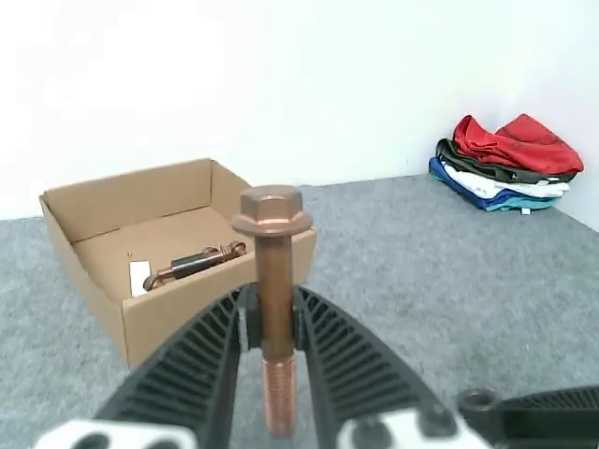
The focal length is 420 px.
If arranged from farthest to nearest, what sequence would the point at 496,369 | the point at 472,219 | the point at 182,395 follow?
the point at 472,219, the point at 496,369, the point at 182,395

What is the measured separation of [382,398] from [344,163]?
569mm

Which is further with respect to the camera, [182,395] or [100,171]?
[100,171]

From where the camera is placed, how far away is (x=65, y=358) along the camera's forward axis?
297 mm

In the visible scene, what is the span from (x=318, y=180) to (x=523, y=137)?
1.081 ft

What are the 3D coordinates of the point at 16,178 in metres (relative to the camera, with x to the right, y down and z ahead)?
(-0.289, -0.044, 0.451)

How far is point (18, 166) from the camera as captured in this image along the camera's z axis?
446 millimetres

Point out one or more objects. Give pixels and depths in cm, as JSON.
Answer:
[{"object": "white wall", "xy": [328, 76], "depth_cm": 54.7}, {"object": "copper bolt", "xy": [272, 253], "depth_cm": 11.5}]

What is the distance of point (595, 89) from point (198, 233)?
1.929 feet

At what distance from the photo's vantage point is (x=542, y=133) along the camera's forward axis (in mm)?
646

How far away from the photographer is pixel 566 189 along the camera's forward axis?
615 mm

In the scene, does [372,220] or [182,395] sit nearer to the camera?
[182,395]

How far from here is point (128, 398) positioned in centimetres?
8.3

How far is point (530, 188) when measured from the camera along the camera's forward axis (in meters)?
0.60

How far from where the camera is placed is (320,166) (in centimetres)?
61.5

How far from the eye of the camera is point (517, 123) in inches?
26.69

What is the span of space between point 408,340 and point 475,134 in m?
0.41

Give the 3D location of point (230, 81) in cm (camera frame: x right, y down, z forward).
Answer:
(-7.0, -16.2, 49.9)
